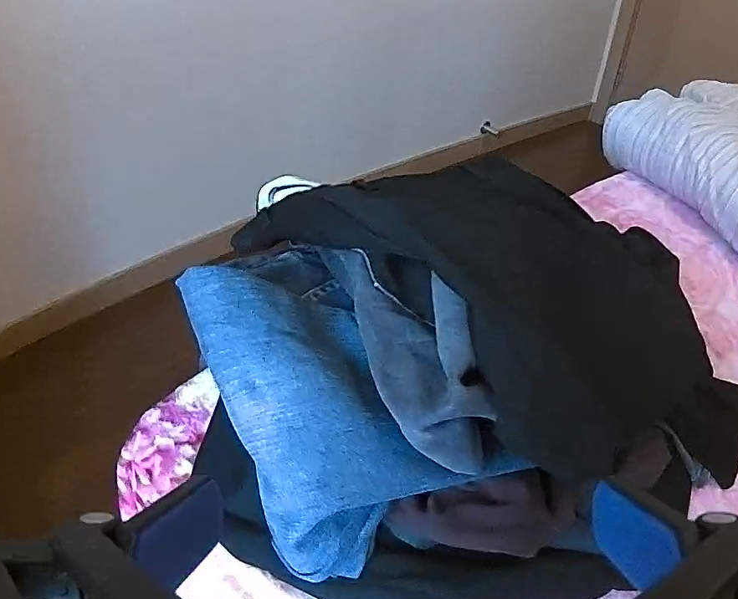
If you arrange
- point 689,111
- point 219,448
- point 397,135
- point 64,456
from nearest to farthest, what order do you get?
1. point 219,448
2. point 689,111
3. point 64,456
4. point 397,135

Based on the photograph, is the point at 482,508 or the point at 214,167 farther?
the point at 214,167

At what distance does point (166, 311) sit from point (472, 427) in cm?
120.9

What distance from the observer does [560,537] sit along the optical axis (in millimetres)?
460

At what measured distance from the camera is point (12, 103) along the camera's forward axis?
103.1 centimetres

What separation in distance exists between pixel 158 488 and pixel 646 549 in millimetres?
490

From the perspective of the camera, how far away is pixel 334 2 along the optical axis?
1.387 meters

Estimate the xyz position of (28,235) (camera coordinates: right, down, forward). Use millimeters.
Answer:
(-733, -148, 1215)

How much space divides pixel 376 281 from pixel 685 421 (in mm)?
356

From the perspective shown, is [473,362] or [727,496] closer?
[473,362]

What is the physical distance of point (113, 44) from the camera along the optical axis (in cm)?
110.7

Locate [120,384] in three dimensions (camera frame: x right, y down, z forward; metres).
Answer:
(-0.554, 0.180, 1.324)

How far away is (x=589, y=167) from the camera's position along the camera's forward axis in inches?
83.10

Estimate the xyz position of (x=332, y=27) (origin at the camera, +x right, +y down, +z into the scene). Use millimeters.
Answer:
(-96, -657, 1427)

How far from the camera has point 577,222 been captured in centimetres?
56.5

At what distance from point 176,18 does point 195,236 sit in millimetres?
554

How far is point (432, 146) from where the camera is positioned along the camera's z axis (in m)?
1.919

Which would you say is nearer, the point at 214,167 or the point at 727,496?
the point at 727,496

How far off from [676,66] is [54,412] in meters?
2.326

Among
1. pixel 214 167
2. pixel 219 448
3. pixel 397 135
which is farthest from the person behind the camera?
pixel 397 135

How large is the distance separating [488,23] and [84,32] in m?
1.179

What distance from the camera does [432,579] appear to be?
43.3cm

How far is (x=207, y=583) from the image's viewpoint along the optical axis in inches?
18.15
